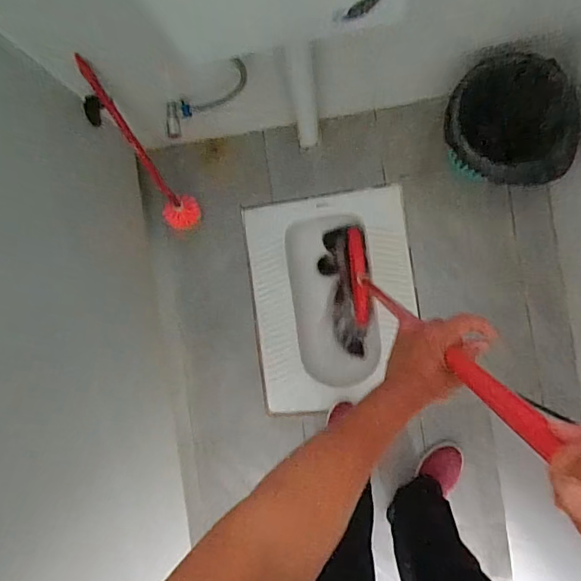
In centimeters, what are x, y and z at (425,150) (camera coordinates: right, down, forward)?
(35.4, -36.6, 117.5)

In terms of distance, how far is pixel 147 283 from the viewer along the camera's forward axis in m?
1.202

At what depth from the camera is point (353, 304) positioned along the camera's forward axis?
1338 millimetres

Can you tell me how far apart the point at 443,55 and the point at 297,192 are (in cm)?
49.2

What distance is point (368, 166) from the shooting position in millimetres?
1232

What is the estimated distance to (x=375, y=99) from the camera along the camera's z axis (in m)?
1.164

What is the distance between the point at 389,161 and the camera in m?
1.207

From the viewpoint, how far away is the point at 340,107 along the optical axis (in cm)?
118.9

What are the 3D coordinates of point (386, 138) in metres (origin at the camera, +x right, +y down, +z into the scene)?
(0.256, -0.403, 1.196)

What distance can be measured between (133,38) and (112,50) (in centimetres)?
5.3

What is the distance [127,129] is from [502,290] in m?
1.020

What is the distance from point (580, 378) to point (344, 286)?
2.176 feet

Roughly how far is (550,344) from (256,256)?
0.831 metres

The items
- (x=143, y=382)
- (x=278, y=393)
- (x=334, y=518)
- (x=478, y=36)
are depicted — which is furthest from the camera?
(x=278, y=393)

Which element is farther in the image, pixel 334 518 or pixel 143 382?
pixel 143 382

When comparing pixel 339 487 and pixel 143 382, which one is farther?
pixel 143 382

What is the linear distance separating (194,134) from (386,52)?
517 millimetres

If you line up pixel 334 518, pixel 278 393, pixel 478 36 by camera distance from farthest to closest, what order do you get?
pixel 278 393 → pixel 478 36 → pixel 334 518

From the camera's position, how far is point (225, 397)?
131.2 centimetres

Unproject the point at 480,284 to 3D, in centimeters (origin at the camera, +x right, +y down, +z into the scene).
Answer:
(51.3, -1.5, 121.6)

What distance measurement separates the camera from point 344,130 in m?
1.216

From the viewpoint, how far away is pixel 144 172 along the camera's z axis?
3.803ft

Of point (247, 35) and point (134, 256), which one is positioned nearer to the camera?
point (247, 35)
